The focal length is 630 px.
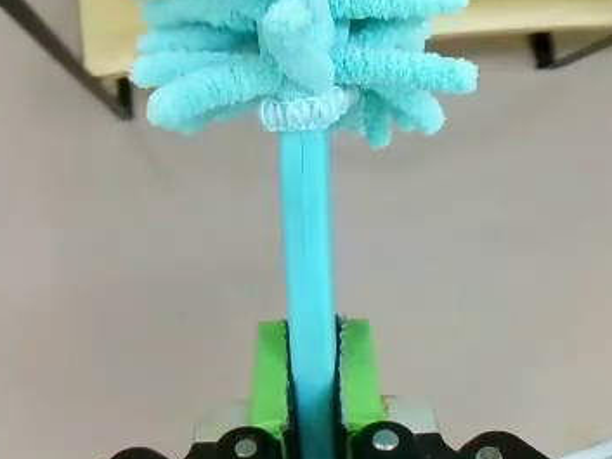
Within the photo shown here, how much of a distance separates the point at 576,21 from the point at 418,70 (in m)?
0.365

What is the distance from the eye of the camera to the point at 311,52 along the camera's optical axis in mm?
104

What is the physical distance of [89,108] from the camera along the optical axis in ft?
1.724

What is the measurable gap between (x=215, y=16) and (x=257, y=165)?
43.9 cm

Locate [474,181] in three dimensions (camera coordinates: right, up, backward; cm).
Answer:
(15.7, 4.5, -57.3)

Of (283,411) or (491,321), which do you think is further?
(491,321)

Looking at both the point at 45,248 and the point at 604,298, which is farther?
the point at 604,298

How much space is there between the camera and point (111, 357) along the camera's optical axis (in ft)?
1.755

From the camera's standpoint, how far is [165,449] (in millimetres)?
544

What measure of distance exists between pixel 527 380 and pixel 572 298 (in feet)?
0.304

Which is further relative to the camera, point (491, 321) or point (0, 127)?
point (491, 321)

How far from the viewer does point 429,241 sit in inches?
22.38

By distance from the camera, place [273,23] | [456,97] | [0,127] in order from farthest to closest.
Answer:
[456,97], [0,127], [273,23]

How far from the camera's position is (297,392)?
0.427 ft

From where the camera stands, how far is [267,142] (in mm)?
547

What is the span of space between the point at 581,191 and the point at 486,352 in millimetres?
187

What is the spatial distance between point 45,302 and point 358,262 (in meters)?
0.282

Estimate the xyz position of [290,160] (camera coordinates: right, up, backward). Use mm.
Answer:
(-3, 13, -120)

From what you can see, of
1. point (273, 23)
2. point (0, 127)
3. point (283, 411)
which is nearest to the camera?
point (273, 23)

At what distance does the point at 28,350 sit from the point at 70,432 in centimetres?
8.4

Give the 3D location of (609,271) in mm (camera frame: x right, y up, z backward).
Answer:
(310, -44, -594)

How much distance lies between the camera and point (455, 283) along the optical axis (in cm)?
57.2

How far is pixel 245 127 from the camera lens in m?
0.544
